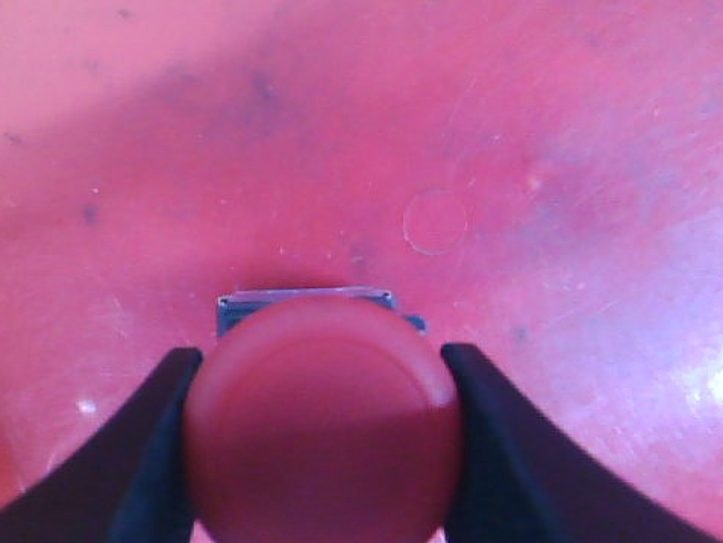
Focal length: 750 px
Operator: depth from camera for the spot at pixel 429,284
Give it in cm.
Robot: I'd estimate 19.3 cm.
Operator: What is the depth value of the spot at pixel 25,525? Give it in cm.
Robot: Close to 7.1 cm.
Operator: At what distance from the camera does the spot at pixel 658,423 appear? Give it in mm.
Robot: 200 mm.
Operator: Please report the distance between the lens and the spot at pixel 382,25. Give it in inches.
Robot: 7.5 in, roughly.
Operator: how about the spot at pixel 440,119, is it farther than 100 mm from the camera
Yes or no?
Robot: yes
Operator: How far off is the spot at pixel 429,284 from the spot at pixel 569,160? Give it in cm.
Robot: ~4.9 cm
